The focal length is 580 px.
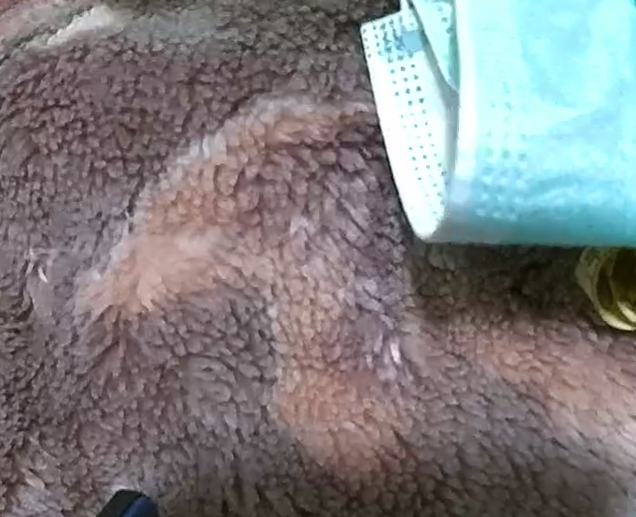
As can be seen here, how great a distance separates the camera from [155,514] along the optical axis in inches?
3.33

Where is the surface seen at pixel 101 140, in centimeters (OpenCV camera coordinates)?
(-4.6, -2.5, 11.4)

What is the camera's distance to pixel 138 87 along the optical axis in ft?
0.382

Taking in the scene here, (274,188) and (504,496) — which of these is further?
(274,188)

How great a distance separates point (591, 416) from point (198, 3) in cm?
12.1

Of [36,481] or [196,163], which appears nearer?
[36,481]

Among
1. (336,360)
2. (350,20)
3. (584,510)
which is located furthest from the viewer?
(350,20)

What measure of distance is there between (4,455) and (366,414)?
6.7cm

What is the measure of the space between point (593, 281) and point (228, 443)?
0.228 feet

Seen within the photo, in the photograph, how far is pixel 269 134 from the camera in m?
0.111

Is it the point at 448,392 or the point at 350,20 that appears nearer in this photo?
the point at 448,392

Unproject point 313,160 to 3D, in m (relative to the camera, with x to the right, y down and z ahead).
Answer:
(-0.001, -0.019, 0.110)

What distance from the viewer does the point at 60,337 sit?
4.01 inches

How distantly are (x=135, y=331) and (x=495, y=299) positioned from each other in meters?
0.065

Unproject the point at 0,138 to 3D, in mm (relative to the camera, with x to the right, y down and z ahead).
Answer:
(-75, -30, 119)

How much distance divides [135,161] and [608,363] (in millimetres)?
97

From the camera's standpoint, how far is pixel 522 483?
8.0 cm

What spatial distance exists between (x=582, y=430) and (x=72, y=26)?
144 millimetres

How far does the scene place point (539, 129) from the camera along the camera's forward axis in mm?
73

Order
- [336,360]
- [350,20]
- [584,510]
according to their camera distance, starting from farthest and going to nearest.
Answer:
[350,20], [336,360], [584,510]

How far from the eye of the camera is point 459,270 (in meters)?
0.103

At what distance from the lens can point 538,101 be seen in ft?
0.244

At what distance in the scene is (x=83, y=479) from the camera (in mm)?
88
